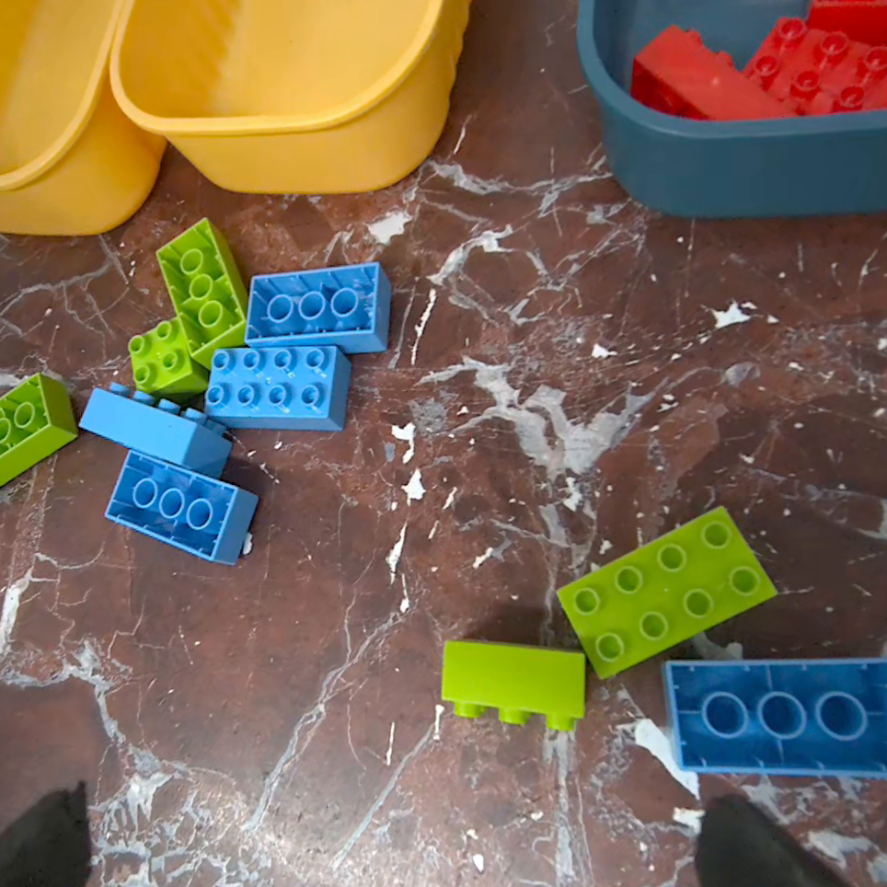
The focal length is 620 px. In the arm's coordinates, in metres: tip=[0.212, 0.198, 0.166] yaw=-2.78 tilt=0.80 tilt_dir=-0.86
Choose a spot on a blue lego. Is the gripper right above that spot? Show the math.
Blue lego: at (760, 718)
Going straight down, the gripper lands at: (504, 728)
Error right in the picture: about 0.081 m
Error up in the picture: about 0.004 m
Picture right, in the arm's axes = (cos(yaw), sin(yaw)) = (cos(-2.78), sin(-2.78)) = (-0.935, -0.354)
Picture up, in the arm's axes = (-sin(yaw), cos(yaw)) = (0.354, -0.935)
Move = error right * picture right + error up * picture up = 0.081 * (-0.935, -0.354) + 0.004 * (0.354, -0.935) = (-0.074, -0.032) m
New position = tip + move = (0.212, 0.198) + (-0.074, -0.032) = (0.138, 0.166) m
Length of the move = sqrt((-0.074)^2 + (-0.032)^2) = 0.081 m
Lined up (within 0.02 m)? 0.081 >= 0.02, so no
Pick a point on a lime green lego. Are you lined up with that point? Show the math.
Lime green lego: at (693, 580)
Going straight down, the gripper lands at: (504, 728)
Error right in the picture: about 0.066 m
Error up in the picture: about 0.045 m
Picture right, in the arm's axes = (cos(yaw), sin(yaw)) = (cos(-2.78), sin(-2.78)) = (-0.935, -0.354)
Picture up, in the arm's axes = (-sin(yaw), cos(yaw)) = (0.354, -0.935)
Move = error right * picture right + error up * picture up = 0.066 * (-0.935, -0.354) + 0.045 * (0.354, -0.935) = (-0.046, -0.065) m
New position = tip + move = (0.212, 0.198) + (-0.046, -0.065) = (0.166, 0.133) m
Length of the move = sqrt((-0.046)^2 + (-0.065)^2) = 0.080 m
Lined up (within 0.02 m)? 0.080 >= 0.02, so no
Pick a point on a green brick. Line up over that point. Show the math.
Green brick: at (24, 426)
Going straight down, the gripper lands at: (504, 728)
Error right in the picture: about -0.239 m
Error up in the picture: about 0.130 m
Picture right, in the arm's axes = (cos(yaw), sin(yaw)) = (cos(-2.78), sin(-2.78)) = (-0.935, -0.354)
Picture up, in the arm's axes = (-sin(yaw), cos(yaw)) = (0.354, -0.935)
Move = error right * picture right + error up * picture up = -0.239 * (-0.935, -0.354) + 0.130 * (0.354, -0.935) = (0.269, -0.037) m
New position = tip + move = (0.212, 0.198) + (0.269, -0.037) = (0.481, 0.161) m
Length of the move = sqrt(0.269^2 + (-0.037)^2) = 0.272 m
Lined up before the move (within 0.02 m)? 0.272 >= 0.02, so no
